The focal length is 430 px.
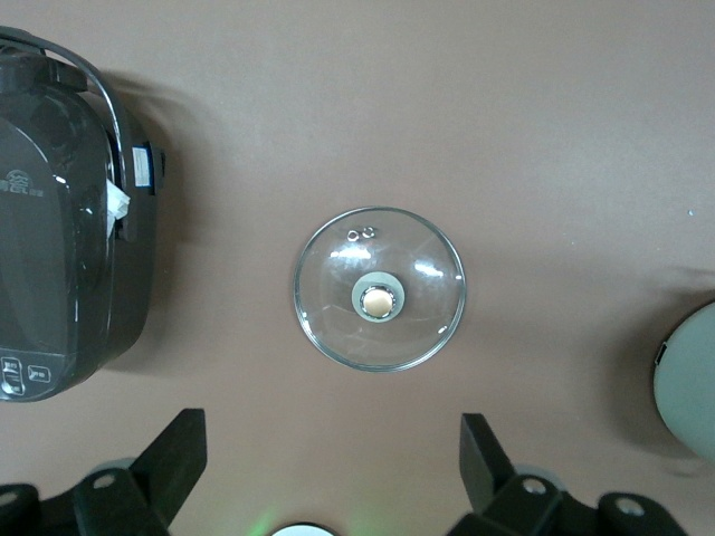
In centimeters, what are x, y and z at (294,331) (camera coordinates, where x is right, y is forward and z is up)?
(-9.6, 62.8, -8.4)

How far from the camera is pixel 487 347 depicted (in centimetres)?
62.4

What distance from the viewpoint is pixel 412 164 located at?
1.892 ft

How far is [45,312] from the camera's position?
0.433m

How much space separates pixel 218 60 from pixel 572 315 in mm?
592

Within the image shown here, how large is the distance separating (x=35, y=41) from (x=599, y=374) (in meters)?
0.797

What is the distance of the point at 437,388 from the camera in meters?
0.639

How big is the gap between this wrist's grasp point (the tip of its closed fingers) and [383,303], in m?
0.398

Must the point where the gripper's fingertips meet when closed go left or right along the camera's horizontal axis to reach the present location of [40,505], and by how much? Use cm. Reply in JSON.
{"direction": "left", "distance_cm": 6.5}

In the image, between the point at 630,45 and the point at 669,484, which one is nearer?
the point at 630,45

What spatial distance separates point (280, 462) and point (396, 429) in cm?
18.8

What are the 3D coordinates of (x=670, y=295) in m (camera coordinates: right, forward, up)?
(0.434, 0.601, -0.032)

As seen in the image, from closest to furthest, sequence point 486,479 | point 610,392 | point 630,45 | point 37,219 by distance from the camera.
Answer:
point 486,479 → point 37,219 → point 630,45 → point 610,392

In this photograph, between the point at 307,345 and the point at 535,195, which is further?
the point at 307,345

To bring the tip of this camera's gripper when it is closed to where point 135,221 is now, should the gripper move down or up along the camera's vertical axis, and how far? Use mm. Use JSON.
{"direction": "up", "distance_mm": 120}

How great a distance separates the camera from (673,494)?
2.160 ft

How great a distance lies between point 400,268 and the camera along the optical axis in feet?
1.977

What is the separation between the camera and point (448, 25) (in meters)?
0.541

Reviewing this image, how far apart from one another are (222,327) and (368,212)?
269 millimetres

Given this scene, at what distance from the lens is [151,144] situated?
1.724 ft

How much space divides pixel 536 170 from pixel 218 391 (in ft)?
1.816

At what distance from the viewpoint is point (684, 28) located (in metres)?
0.534

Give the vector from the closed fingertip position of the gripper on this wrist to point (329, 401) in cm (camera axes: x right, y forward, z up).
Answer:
(-3.8, 48.4, -13.1)

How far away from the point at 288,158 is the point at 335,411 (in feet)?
1.228

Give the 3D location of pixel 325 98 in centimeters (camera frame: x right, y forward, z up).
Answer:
(-4.6, 56.3, 22.7)

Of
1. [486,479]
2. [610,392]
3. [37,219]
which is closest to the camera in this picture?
[486,479]

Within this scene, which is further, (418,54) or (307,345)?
(307,345)
